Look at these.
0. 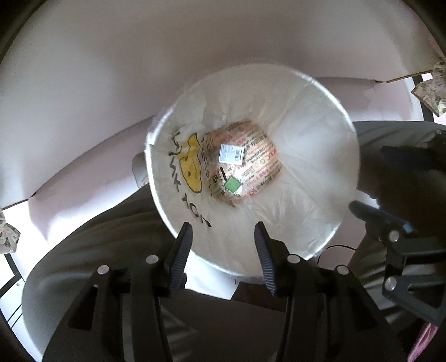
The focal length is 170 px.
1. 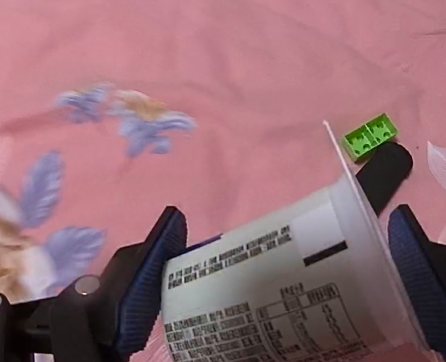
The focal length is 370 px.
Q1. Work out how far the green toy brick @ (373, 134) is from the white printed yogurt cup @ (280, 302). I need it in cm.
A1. about 23.3 centimeters

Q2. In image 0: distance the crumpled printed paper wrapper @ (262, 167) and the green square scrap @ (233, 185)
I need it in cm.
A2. about 9.0 centimeters

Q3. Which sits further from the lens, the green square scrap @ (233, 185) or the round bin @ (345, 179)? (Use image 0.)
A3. the green square scrap

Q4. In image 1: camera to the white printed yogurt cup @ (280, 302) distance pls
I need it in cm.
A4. about 7.6 centimeters

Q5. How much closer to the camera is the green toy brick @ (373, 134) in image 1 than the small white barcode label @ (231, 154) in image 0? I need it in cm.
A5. 11.8 centimeters

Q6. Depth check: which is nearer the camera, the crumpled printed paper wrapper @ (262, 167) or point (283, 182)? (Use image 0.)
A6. point (283, 182)

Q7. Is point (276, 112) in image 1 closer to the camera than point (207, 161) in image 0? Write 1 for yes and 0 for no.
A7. 1

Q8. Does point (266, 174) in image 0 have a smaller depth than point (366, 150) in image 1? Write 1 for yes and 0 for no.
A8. 0

